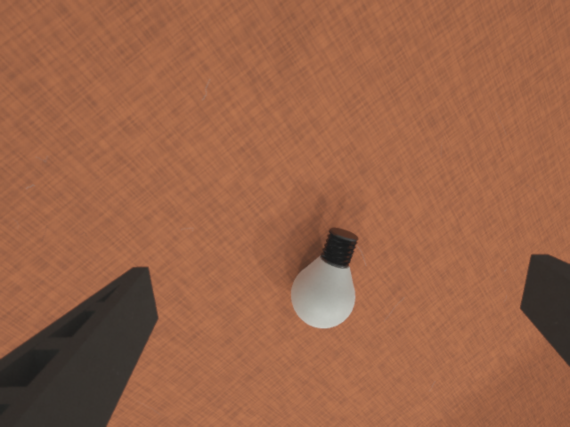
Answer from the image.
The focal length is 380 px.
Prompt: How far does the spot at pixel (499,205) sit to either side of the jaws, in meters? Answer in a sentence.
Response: That's 0.126 metres to the right.

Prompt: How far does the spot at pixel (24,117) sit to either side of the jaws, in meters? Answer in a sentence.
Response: That's 0.125 metres to the left.

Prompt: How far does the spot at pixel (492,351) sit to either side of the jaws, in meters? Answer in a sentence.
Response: That's 0.149 metres to the right.

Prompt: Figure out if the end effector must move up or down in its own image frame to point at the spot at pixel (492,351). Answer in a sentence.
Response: Nudge it down.

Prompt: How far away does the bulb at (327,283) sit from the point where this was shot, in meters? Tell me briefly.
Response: Somewhere near 0.198 metres.

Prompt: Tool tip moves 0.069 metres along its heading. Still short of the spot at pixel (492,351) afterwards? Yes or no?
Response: yes

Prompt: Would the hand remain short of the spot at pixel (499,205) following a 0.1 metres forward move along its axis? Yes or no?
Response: yes

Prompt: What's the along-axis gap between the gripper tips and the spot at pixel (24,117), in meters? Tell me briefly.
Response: 0.069 metres forward.

